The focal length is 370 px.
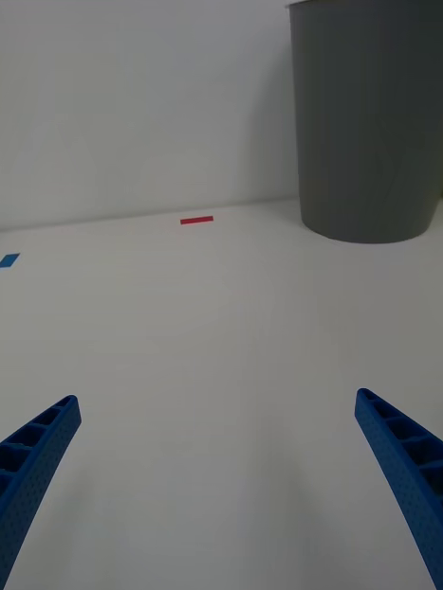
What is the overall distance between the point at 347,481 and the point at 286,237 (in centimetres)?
30.5

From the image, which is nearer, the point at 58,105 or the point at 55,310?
the point at 55,310

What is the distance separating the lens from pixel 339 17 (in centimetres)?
30.8

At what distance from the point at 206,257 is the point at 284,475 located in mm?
269

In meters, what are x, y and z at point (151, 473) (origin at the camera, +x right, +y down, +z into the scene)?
(-0.040, 0.102, 0.211)

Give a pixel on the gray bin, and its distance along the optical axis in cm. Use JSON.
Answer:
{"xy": [369, 120], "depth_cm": 34.6}

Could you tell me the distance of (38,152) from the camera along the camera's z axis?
48.6 cm

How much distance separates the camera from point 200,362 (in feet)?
0.933

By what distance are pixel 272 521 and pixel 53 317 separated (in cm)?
26.4

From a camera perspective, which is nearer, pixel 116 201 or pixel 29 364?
pixel 29 364

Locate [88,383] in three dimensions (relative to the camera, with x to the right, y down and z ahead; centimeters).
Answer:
(-9.8, 6.5, 27.4)

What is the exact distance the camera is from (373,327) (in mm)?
301

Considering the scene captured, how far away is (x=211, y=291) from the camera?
1.199ft

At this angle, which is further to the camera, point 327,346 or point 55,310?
point 55,310

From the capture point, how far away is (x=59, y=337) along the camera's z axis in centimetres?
32.4

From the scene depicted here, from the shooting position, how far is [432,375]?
25.4 centimetres

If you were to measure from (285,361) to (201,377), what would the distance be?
6.3 centimetres

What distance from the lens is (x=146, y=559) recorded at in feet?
0.573
